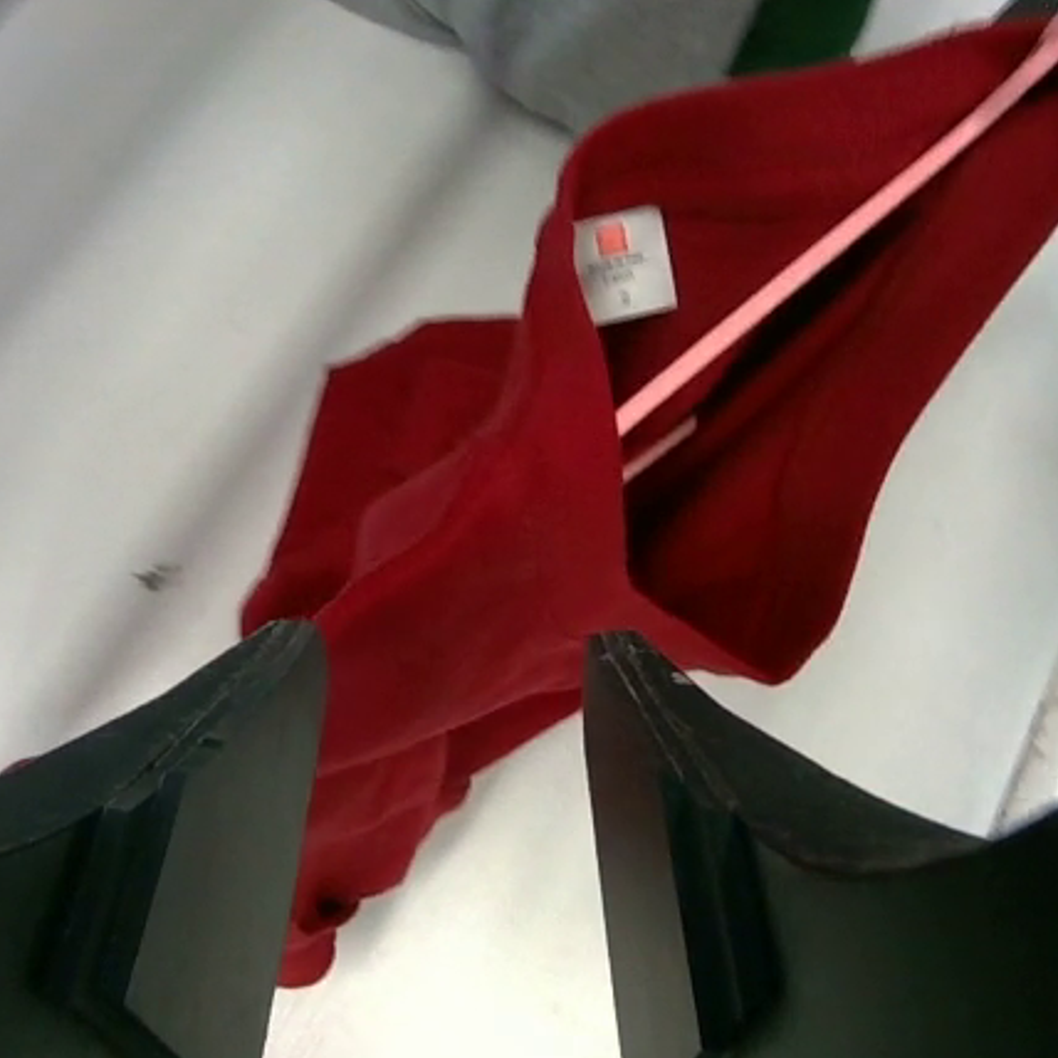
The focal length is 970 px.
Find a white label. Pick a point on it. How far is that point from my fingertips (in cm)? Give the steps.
Where the fingertips would meet: at (448, 646), depth: about 14.9 cm
White label: at (624, 265), depth: about 22.0 cm
Ahead = object depth - fingertip depth = 22.0 - 14.9 = 7.1 cm
Right of the fingertips: about 3.7 cm
Down from the fingertips: about -7.9 cm
Total distance = sqrt(ahead^2 + right^2 + down^2) = sqrt(7.1^2 + 3.7^2 + (-7.9)^2) = 11.2 cm
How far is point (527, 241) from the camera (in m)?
0.55
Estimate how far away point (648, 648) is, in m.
0.13
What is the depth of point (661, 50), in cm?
46.5
